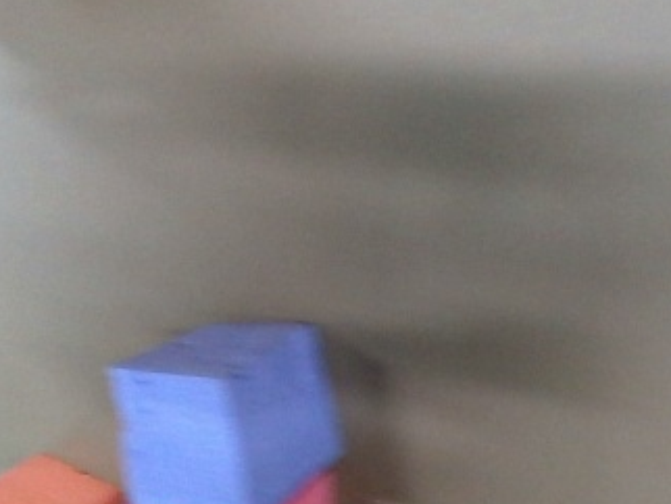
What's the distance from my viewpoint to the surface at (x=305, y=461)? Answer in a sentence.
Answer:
I'd estimate 32.0 centimeters.
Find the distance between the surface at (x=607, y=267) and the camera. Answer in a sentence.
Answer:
I'd estimate 26.4 centimeters.
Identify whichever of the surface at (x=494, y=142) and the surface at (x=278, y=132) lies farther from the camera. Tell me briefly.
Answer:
Looks like the surface at (x=278, y=132).
